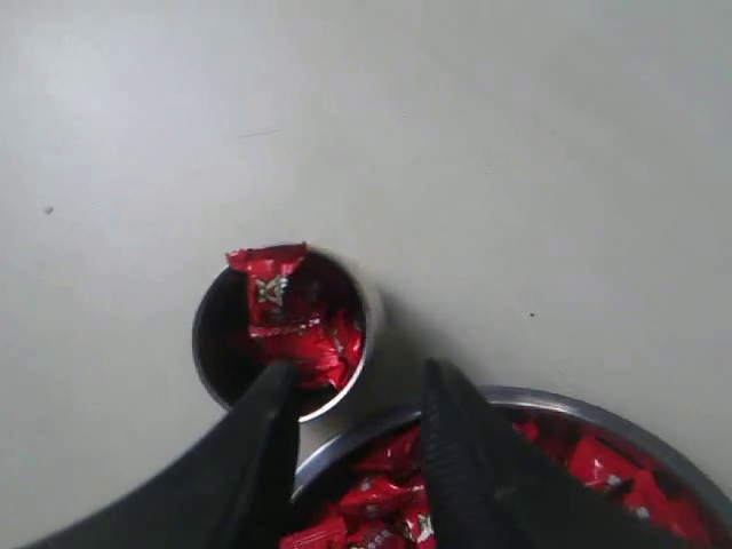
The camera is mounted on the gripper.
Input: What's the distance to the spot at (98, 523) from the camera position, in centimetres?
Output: I'd estimate 6.3 centimetres.
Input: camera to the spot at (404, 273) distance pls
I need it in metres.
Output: 0.282 metres, roughly.
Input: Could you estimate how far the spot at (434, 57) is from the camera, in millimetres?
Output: 291 millimetres from the camera.
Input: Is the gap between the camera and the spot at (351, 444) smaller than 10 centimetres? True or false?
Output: False
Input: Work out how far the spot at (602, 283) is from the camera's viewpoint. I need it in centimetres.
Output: The camera is 27.3 centimetres from the spot at (602, 283).
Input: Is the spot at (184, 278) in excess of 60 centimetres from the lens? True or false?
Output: False
